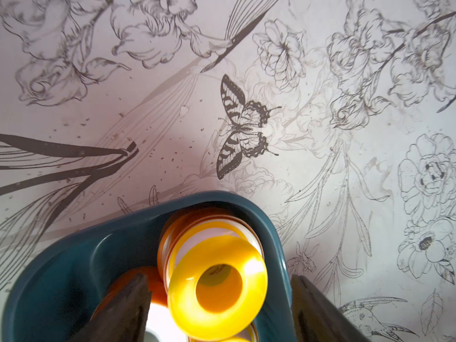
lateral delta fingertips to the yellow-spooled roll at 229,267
0.2 in right
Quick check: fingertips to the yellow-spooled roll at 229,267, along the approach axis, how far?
roughly 0.7 in
